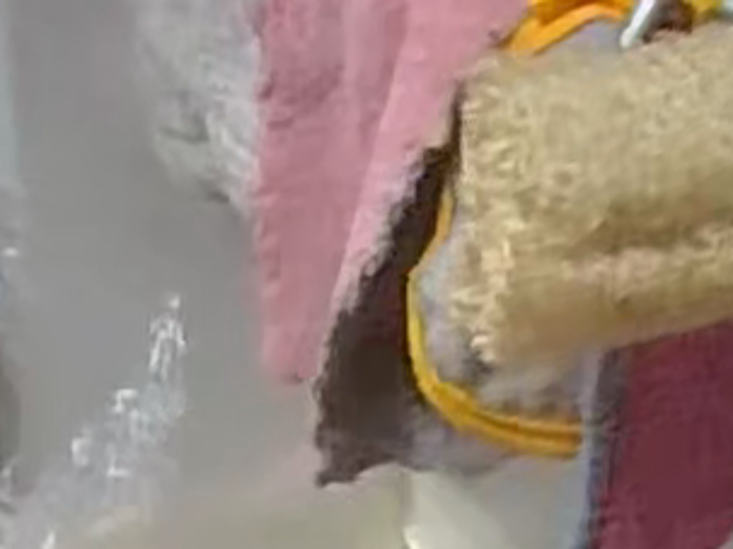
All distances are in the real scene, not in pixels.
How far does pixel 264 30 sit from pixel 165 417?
6.82 inches

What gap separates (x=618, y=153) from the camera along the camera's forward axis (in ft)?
0.927

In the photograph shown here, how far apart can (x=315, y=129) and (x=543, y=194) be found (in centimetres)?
19.4

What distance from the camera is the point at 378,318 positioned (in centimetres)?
41.8

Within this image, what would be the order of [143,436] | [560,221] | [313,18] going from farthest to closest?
[143,436] → [313,18] → [560,221]

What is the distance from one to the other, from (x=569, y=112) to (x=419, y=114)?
0.335 feet

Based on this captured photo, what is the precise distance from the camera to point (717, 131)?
0.287 m

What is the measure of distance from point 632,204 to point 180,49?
28.3 cm

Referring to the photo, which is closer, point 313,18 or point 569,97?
point 569,97

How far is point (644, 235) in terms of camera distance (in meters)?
0.285

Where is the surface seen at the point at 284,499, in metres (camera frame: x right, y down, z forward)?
(-0.036, 0.098, 0.739)

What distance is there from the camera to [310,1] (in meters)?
0.453

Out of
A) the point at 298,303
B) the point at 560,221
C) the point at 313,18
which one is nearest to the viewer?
the point at 560,221

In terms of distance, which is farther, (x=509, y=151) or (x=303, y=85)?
(x=303, y=85)

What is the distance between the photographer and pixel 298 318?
0.504 metres

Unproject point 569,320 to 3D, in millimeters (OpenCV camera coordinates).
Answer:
(35, 8, 295)

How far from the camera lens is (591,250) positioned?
283 mm

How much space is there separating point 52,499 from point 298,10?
0.731 ft

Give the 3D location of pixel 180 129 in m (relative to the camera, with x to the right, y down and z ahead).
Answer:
(-0.064, -0.050, 0.587)

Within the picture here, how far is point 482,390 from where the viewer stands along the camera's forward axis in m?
0.396

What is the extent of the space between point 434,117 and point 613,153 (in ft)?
0.331

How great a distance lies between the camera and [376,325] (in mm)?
420
